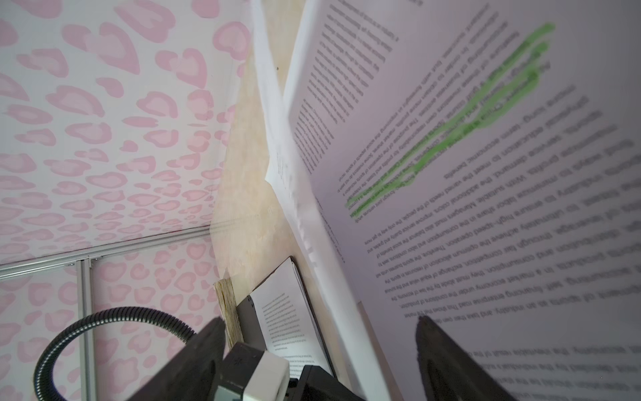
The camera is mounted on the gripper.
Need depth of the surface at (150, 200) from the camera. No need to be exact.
~662 millimetres.
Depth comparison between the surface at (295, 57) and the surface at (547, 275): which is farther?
The surface at (295, 57).
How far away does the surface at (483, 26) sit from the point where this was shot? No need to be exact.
~107 millimetres.
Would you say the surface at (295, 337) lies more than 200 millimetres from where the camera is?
Yes.
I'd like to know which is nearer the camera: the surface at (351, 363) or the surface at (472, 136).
The surface at (472, 136).
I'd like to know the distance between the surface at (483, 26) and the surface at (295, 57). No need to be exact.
~181 millimetres.
